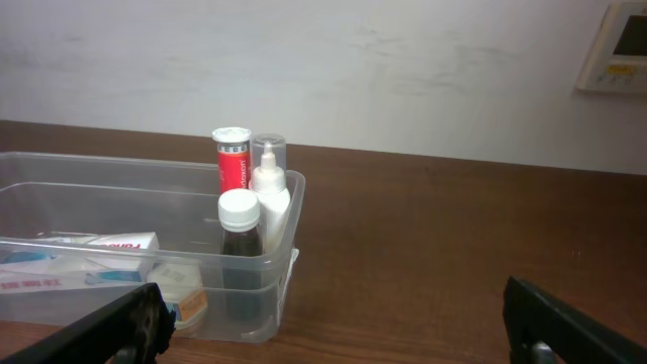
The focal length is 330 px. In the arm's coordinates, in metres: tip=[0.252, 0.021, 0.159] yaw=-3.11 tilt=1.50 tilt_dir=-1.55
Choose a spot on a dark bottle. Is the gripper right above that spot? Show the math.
Dark bottle: at (241, 238)
Where the gripper would land: below the image
Gap right in the image ≈ -0.058 m
Gap up in the image ≈ 0.134 m
Image right, in the arm's axes = (cos(yaw), sin(yaw)) = (cos(-3.11), sin(-3.11)) = (-1.000, -0.032)
Image up, in the arm's axes = (-sin(yaw), cos(yaw)) = (0.032, -1.000)
Move = gap right × image right + gap up × image up = -0.058 × (-1.000, -0.032) + 0.134 × (0.032, -1.000) = (0.062, -0.132) m
Goal = tip + move = (0.252, 0.021) + (0.062, -0.132) = (0.314, -0.111) m
Distance to move = √(0.062² + (-0.132)²) = 0.146 m
Lined up (within 0.02 m)? 0.146 ≥ 0.02, so no
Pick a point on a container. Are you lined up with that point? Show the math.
Container: at (101, 160)
Where the gripper would land: below the image
Gap right in the image ≈ -0.221 m
Gap up in the image ≈ 0.234 m
Image right, in the arm's axes = (cos(yaw), sin(yaw)) = (cos(-3.11), sin(-3.11)) = (-1.000, -0.032)
Image up, in the arm's axes = (-sin(yaw), cos(yaw)) = (0.032, -1.000)
Move = gap right × image right + gap up × image up = -0.221 × (-1.000, -0.032) + 0.234 × (0.032, -1.000) = (0.228, -0.227) m
Goal = tip + move = (0.252, 0.021) + (0.228, -0.227) = (0.480, -0.206) m
Distance to move = √(0.228² + (-0.227)²) = 0.322 m
Lined up (within 0.02 m)? 0.322 ≥ 0.02, so no
